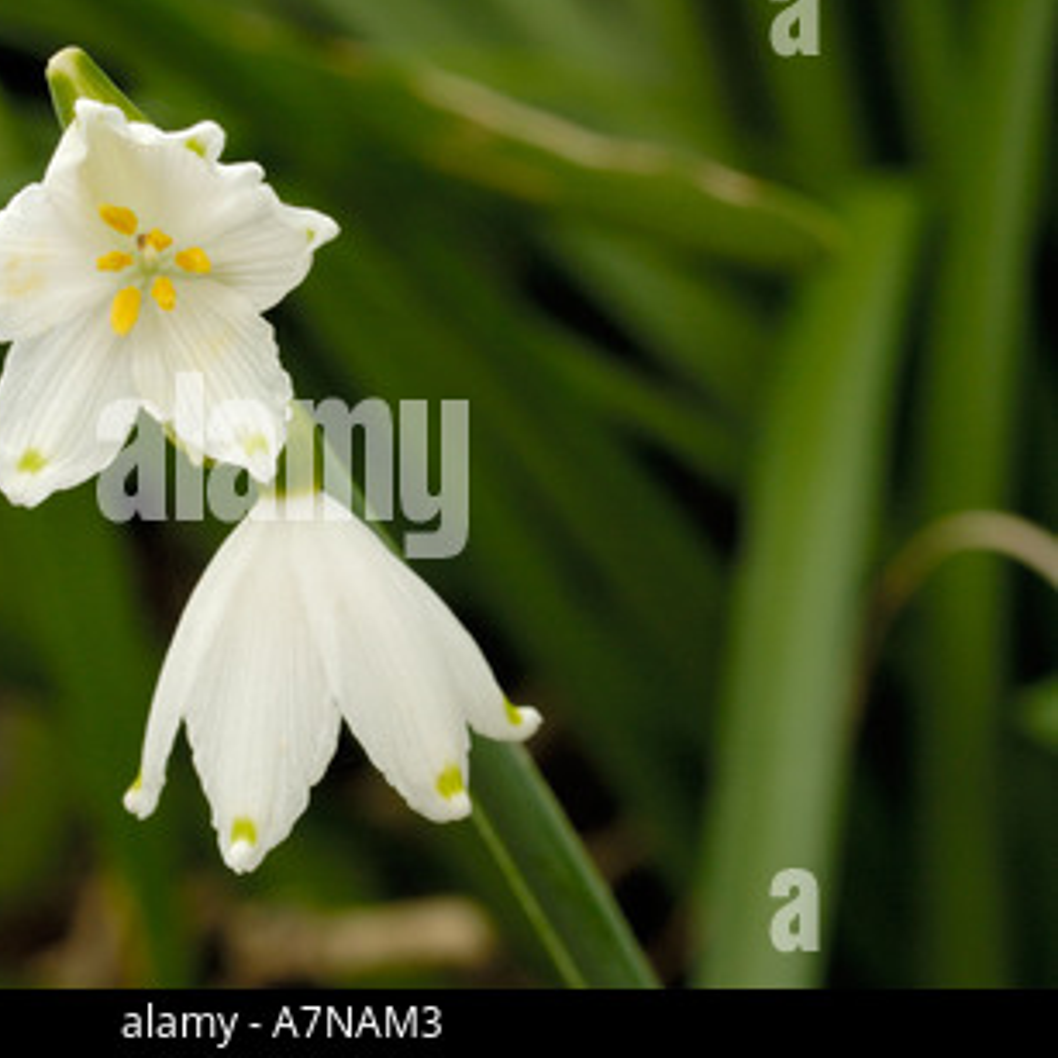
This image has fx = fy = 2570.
Report the depth value at the blade of grass at (x=801, y=601).
Answer:
21.9 centimetres
the point at (x=584, y=477) or the white petal at (x=246, y=697) nearer to camera
Answer:
the white petal at (x=246, y=697)
Which is closer: the point at (x=763, y=753), the nodding white flower at (x=315, y=673)?
Answer:
the nodding white flower at (x=315, y=673)
distance camera the point at (x=615, y=191)
Answer:
23.6 centimetres
Measure how far the nodding white flower at (x=315, y=673) and the white petal at (x=246, y=697) are from each other.
Answer:
0.5 centimetres
